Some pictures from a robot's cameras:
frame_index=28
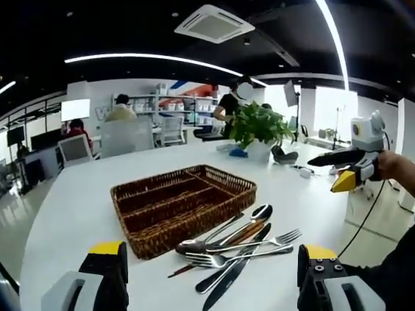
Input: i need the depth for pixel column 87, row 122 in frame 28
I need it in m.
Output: 3.191 m
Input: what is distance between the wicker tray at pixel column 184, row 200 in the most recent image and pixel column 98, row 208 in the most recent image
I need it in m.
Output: 0.258 m
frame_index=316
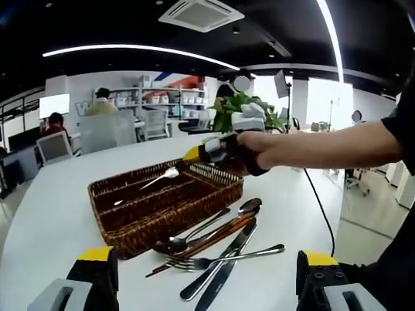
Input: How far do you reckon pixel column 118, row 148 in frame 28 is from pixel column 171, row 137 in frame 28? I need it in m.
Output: 1.828 m
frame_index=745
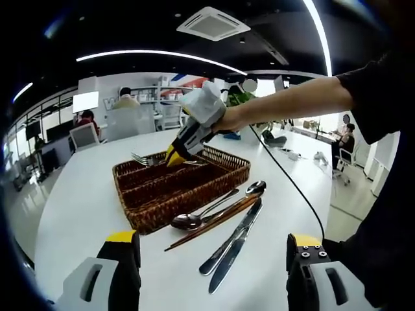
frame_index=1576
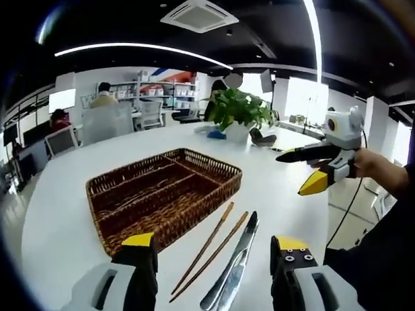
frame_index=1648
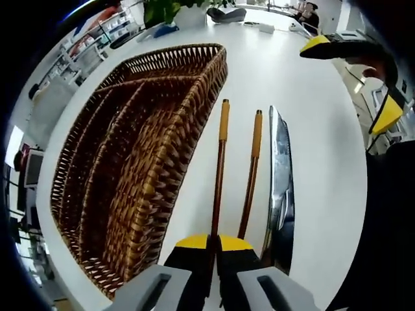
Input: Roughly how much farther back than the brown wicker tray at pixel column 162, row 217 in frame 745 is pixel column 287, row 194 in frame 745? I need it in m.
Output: 0.117 m
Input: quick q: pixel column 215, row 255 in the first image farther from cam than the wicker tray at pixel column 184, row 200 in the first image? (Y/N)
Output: N
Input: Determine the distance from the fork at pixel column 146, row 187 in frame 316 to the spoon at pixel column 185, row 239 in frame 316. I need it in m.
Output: 0.184 m
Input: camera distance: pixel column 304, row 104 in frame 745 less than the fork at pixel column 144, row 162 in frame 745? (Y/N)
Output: Y
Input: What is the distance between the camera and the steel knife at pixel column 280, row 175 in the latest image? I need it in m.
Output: 0.126 m
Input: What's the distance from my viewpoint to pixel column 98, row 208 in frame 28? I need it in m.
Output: 0.338 m
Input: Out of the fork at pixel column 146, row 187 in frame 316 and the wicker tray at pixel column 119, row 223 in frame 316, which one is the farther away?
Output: the fork
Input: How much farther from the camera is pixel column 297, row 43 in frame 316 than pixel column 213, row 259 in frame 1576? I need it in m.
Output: 2.362 m
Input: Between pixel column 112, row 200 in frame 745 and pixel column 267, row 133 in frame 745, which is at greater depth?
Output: pixel column 267, row 133 in frame 745
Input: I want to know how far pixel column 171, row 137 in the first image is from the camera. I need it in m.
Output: 2.859 m
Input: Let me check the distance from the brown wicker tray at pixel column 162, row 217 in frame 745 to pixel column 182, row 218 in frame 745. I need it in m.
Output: 0.035 m
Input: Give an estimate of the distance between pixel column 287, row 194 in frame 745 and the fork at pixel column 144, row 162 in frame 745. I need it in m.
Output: 0.418 m
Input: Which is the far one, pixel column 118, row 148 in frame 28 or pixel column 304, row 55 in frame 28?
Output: pixel column 304, row 55 in frame 28
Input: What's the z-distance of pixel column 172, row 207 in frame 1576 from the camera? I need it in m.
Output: 0.278 m
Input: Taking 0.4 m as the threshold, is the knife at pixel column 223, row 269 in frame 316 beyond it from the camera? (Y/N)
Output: N
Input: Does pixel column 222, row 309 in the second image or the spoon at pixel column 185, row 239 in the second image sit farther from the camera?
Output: the spoon at pixel column 185, row 239 in the second image
